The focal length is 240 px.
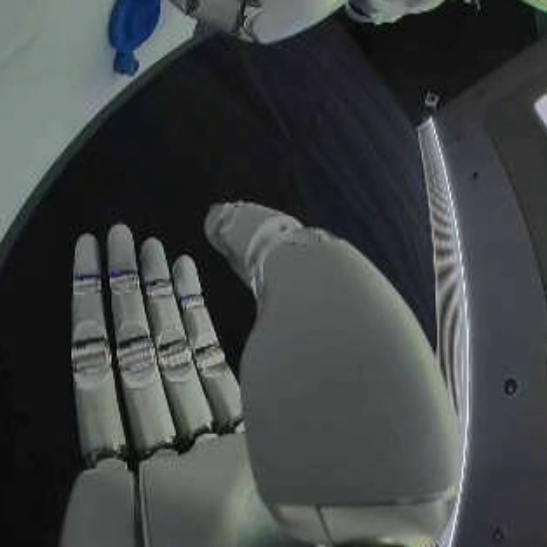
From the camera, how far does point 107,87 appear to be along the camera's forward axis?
0.17 meters

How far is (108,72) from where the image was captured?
163 mm

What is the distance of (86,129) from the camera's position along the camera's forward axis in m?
0.18

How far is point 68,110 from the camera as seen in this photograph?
0.14 meters

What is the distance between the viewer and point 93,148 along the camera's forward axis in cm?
20.0
